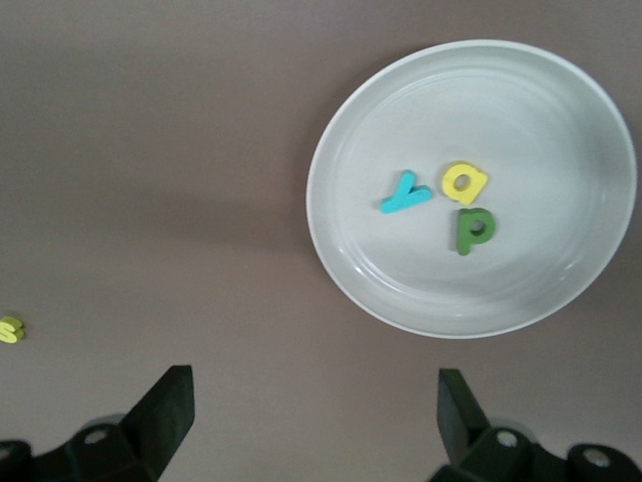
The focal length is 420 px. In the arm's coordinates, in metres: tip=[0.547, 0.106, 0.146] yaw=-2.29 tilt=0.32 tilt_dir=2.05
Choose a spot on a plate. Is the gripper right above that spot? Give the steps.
Plate: at (505, 108)
Going straight down, the gripper lands at: (352, 230)
Offset right in the image ~ 0.093 m
Offset up in the image ~ 0.084 m
Image right, in the arm's axes = (cos(yaw), sin(yaw)) = (cos(-2.29), sin(-2.29)) = (-0.659, -0.752)
Image up, in the arm's axes = (-sin(yaw), cos(yaw)) = (0.752, -0.659)
Move = offset right * image right + offset up * image up = 0.093 * (-0.659, -0.752) + 0.084 * (0.752, -0.659) = (0.002, -0.125) m
Goal = tip + move = (0.547, 0.106) + (0.002, -0.125) = (0.549, -0.019) m
Distance to move = sqrt(0.002**2 + (-0.125)**2) = 0.125 m
Lined up (within 0.02 m)? 0.125 >= 0.02, so no
